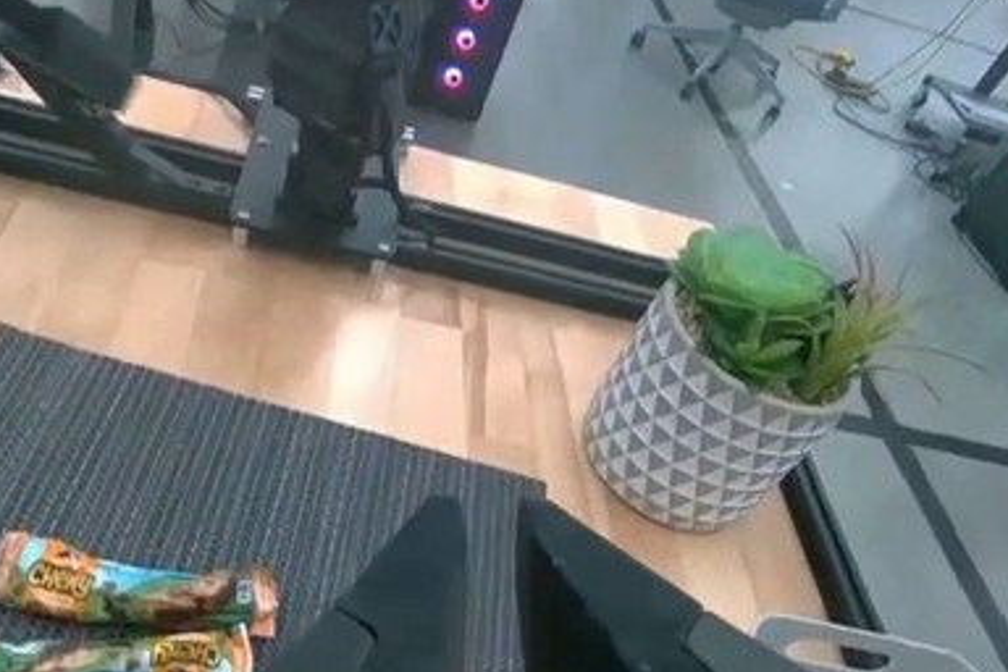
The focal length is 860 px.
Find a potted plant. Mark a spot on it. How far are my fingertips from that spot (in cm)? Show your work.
Where the fingertips would meet: pixel (476, 557), depth ≈ 10.9 cm
Potted plant: pixel (746, 358), depth ≈ 48.2 cm
Ahead = object depth - fingertip depth = 48.2 - 10.9 = 37.3 cm
Right of the fingertips ≈ 19.0 cm
Down from the fingertips ≈ -4.9 cm
Distance = √(ahead² + right² + down²) = √(37.3² + 19.0² + (-4.9)²) = 42.1 cm
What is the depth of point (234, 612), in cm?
41.5
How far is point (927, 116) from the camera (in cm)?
378.8
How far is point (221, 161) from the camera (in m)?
0.669
